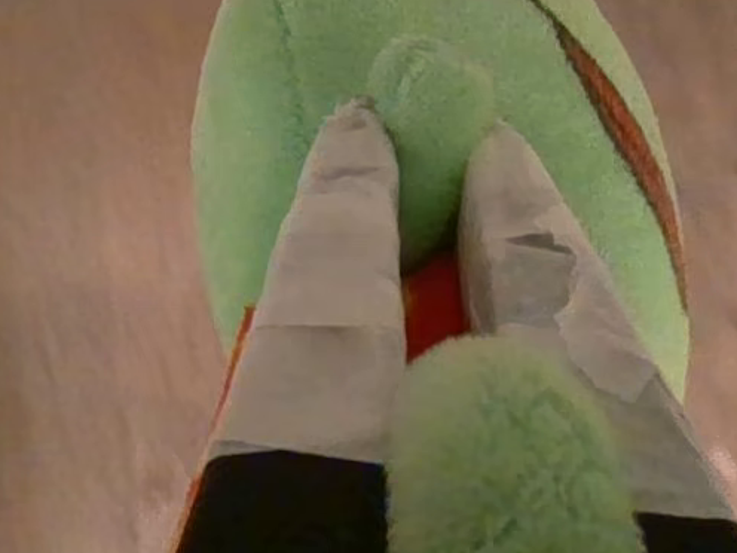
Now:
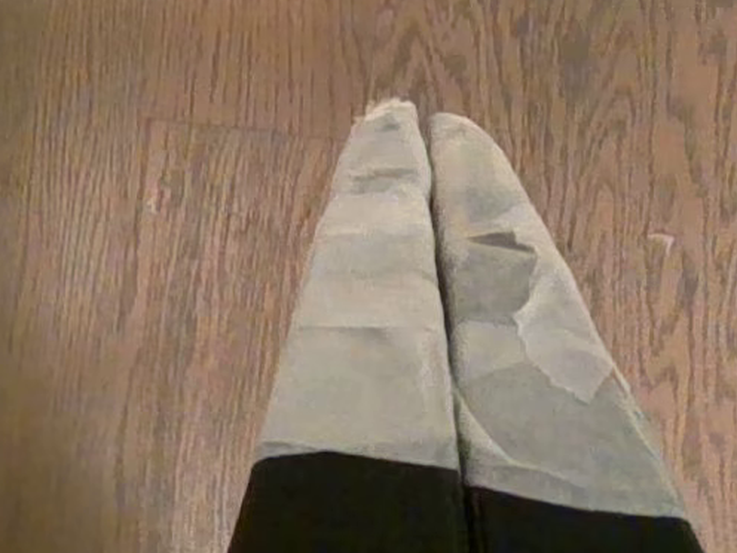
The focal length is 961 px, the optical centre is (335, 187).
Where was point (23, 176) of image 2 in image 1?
out of view
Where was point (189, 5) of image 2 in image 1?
[147, 280]
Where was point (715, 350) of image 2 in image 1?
out of view
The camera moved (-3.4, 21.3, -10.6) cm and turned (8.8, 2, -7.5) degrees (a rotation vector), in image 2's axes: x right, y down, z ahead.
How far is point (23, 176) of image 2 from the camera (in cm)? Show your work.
In image 1: out of view, so can't triangulate
Depth ≈ 57.4 cm
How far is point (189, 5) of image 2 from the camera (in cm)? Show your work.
In image 1: (147, 280)
Lens distortion: small
Corrected for the turn = (147, 280) rotated by (-8.8, -2, 7.5) degrees = (86, 405)
Disparity in y = 405 - 5 = 400 px
Pixels from centre = 405 - 187 = 218 px
Depth = (focal length · move down - pixels from centre · move ahead) / disparity = (961 · 21.3 - 218 · (-10.6)) / 400 = (20469.3 - (-2310.8)) / 400 = 22780.1 / 400 = 57.0 cm
